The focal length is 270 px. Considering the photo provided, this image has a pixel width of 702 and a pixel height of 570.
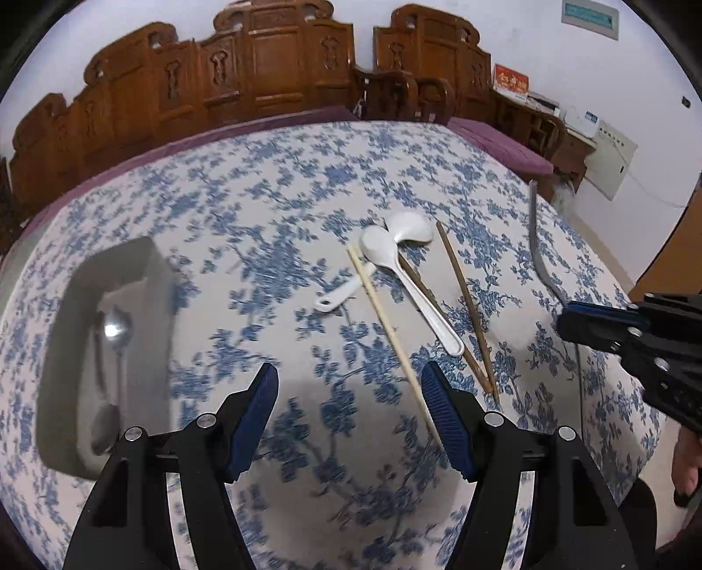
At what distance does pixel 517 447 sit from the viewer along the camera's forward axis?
0.059 meters

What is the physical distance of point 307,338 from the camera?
200 millimetres

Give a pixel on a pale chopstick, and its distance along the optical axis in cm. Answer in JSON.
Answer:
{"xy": [391, 333], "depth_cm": 20.2}

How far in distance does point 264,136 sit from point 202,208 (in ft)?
0.903

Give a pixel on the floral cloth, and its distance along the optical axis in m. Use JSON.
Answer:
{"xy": [263, 211], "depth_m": 0.297}

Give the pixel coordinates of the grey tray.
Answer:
[66,307]

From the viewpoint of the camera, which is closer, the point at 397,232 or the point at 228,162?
the point at 397,232

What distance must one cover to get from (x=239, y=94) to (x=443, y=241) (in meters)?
1.128

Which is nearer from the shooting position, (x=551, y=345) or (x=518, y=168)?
(x=551, y=345)

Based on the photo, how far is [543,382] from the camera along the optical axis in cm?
17.8

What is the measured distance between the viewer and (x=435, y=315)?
210 mm

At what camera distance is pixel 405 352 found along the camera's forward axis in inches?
7.72

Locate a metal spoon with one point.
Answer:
(115, 333)

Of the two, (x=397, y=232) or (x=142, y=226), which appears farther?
(x=142, y=226)

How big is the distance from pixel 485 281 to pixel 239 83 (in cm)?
120.9

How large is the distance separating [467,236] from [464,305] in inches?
4.08

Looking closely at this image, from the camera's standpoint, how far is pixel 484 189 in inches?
14.50

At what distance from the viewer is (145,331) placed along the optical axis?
151 mm

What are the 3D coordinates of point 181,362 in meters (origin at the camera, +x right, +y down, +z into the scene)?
(-0.133, 0.051, 0.179)

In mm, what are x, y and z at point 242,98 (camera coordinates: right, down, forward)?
(-459, -848, 843)

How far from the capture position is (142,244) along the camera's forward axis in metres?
0.193
